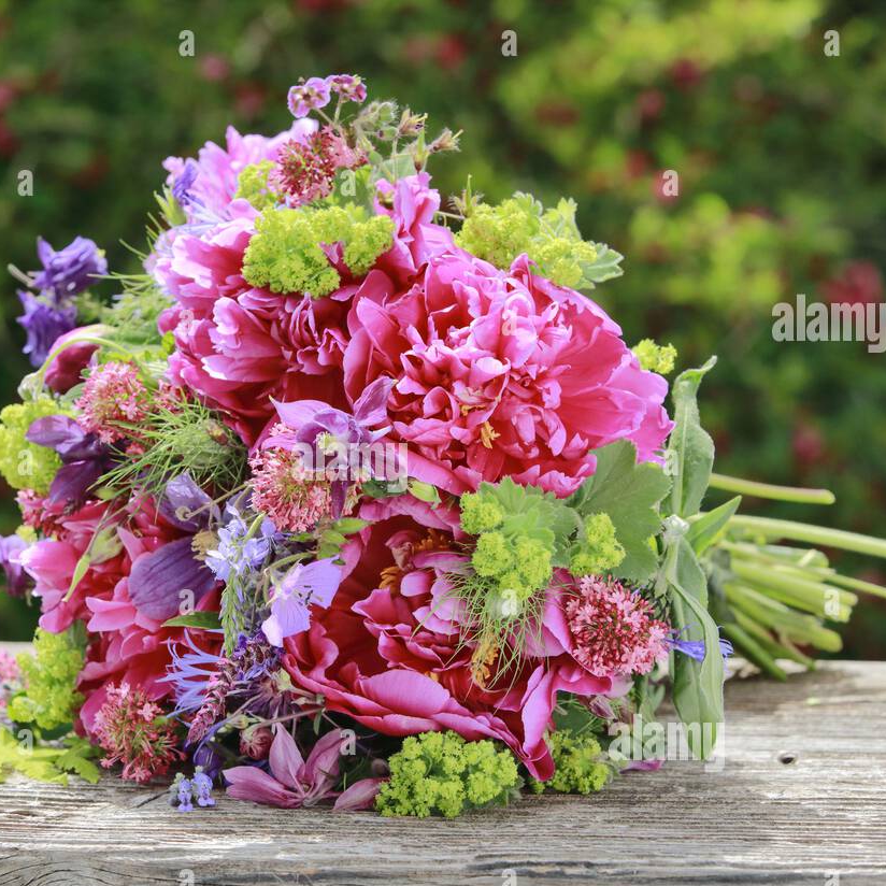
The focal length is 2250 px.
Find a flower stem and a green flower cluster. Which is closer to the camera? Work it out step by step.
Flower stem: at (818, 536), depth ≈ 111.0 cm
Green flower cluster: at (537, 241), depth ≈ 85.6 cm
Depths: 85.6 < 111.0
Answer: green flower cluster
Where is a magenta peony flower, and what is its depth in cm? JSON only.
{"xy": [502, 376], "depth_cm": 80.8}
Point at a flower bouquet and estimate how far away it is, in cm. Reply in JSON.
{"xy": [358, 502], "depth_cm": 83.4}
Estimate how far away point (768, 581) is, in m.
1.113
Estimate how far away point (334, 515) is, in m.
0.815
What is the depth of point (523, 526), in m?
0.818
